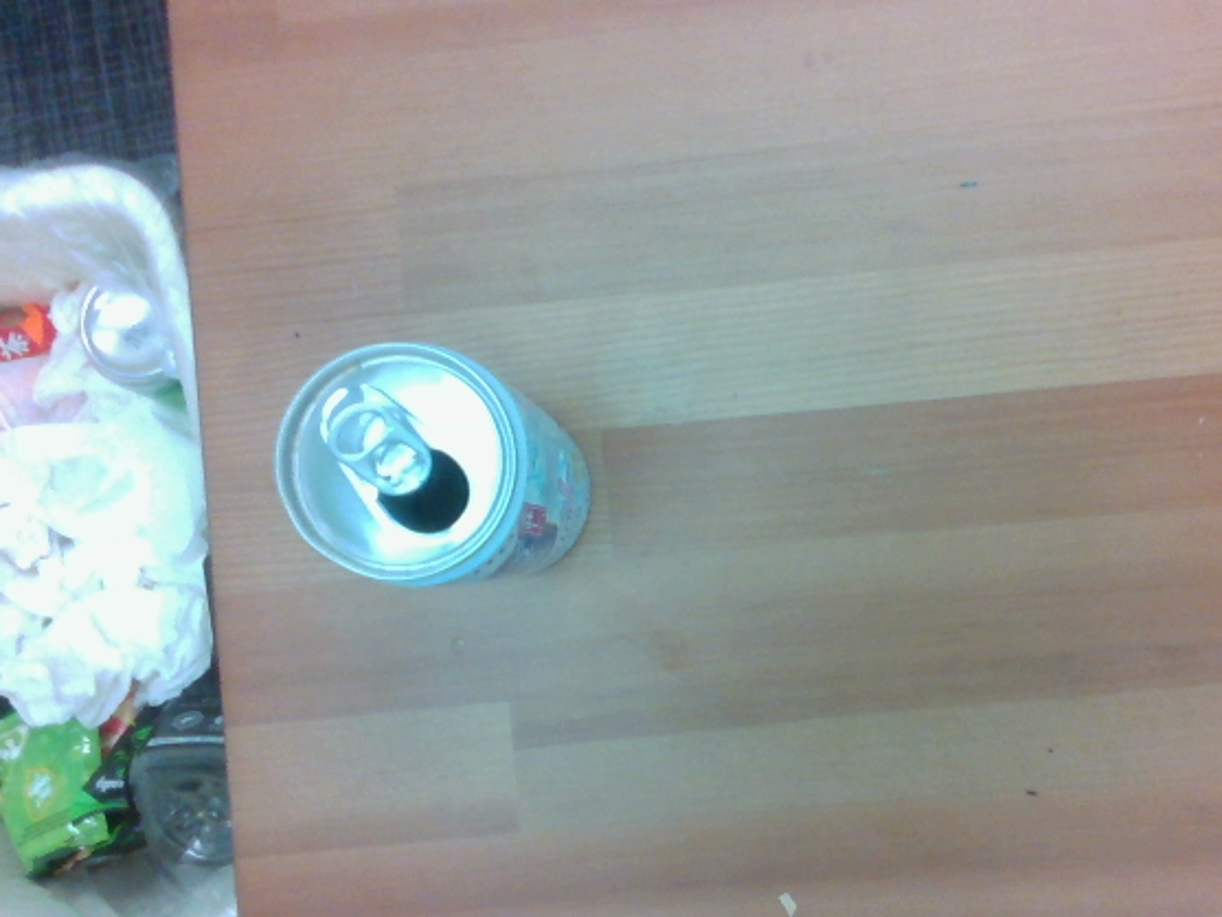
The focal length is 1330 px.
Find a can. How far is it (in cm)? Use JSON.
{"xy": [426, 474], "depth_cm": 29.5}
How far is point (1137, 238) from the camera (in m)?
0.439
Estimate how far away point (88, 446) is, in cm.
64.2
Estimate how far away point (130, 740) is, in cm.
63.9
